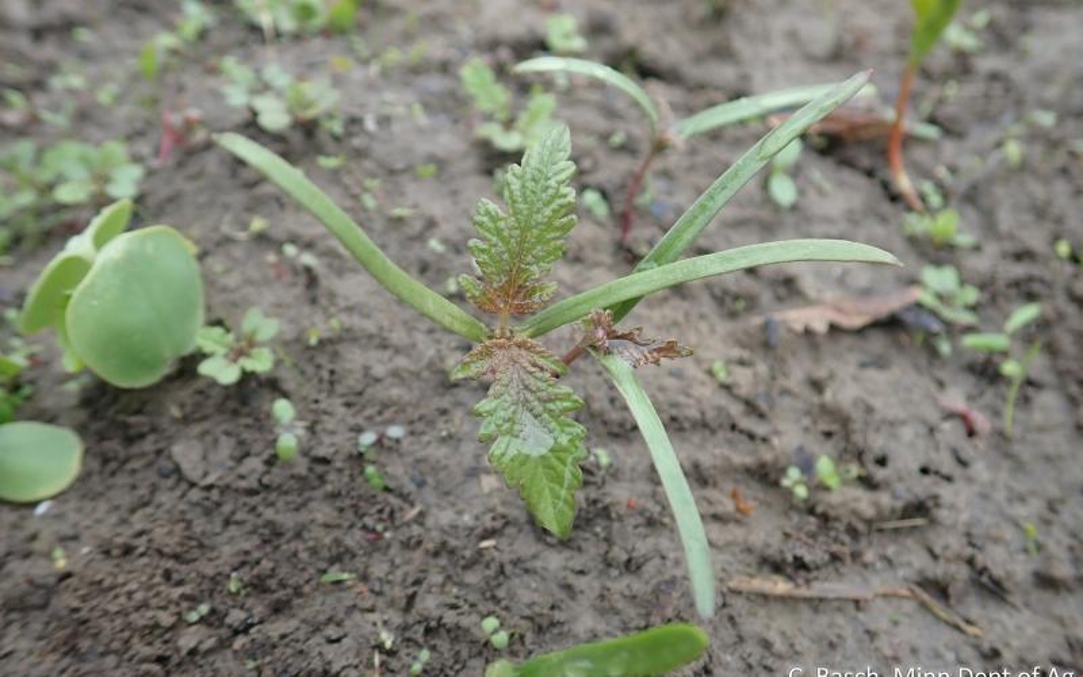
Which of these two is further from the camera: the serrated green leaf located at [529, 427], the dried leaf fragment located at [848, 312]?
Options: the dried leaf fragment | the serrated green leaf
the dried leaf fragment
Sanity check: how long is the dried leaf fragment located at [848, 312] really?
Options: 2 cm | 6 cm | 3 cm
2 cm
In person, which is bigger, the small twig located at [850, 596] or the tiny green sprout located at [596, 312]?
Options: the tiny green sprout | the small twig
the tiny green sprout
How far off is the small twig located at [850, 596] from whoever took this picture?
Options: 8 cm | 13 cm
13 cm
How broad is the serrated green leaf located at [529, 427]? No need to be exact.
1 cm
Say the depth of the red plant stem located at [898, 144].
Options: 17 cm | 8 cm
17 cm
